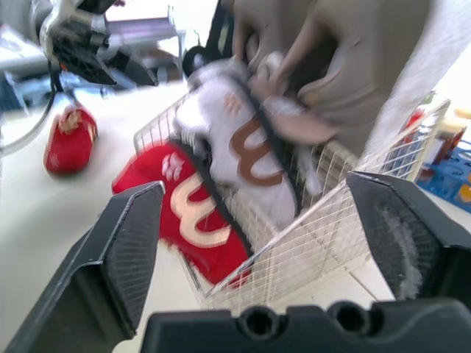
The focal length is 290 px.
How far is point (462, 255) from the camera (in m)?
0.058
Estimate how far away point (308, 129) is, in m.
0.225
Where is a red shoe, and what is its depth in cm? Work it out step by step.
Location: (72, 136)
Endpoints: (61, 173), (82, 108)
Span in the image = √((82 - 61)² + (173 - 108)²) = 68 px
Physical span ≈ 12.6 cm
Depth = focal length × physical span / span in the image = 290 × 12.6 / 68 = 53.7 cm
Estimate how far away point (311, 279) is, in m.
0.337
